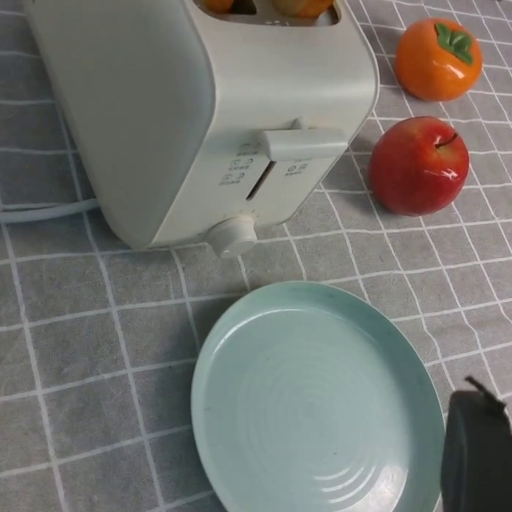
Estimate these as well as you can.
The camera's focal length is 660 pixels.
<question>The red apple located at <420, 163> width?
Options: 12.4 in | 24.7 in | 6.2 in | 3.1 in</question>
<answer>3.1 in</answer>
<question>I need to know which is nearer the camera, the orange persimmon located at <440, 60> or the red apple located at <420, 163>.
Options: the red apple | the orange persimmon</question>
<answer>the red apple</answer>
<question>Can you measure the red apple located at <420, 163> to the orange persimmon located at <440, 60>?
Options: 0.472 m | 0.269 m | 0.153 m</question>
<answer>0.153 m</answer>
